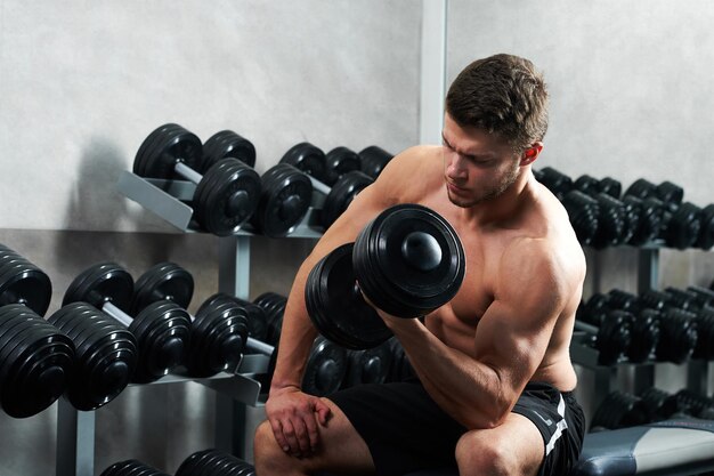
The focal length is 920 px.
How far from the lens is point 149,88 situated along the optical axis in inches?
125

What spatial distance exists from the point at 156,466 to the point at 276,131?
4.27 ft

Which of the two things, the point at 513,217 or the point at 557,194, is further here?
the point at 557,194

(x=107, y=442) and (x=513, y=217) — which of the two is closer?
(x=513, y=217)

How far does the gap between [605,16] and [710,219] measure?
3.31 feet

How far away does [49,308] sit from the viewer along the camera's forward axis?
2.96m

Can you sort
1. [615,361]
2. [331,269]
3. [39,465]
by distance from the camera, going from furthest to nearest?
[615,361] > [39,465] > [331,269]

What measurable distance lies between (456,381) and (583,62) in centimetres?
290

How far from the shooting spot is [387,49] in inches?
154

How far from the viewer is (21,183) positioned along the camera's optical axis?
2.91m

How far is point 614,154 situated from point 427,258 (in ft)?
9.90

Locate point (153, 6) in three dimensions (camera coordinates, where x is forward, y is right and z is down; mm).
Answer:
(3178, -700, -796)

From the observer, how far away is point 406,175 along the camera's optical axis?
195 centimetres

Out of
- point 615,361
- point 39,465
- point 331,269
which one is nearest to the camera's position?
point 331,269

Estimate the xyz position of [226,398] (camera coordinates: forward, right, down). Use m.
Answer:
(3.16, -0.45, 0.55)

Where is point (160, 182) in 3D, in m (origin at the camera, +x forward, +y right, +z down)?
(2.99, -0.64, -0.18)

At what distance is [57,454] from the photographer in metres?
2.66

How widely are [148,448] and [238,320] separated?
79 cm

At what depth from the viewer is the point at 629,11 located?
163 inches

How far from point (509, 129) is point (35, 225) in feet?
6.02

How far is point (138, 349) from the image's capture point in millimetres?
2471

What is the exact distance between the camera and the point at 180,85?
10.7 ft

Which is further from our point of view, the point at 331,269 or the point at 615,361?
the point at 615,361
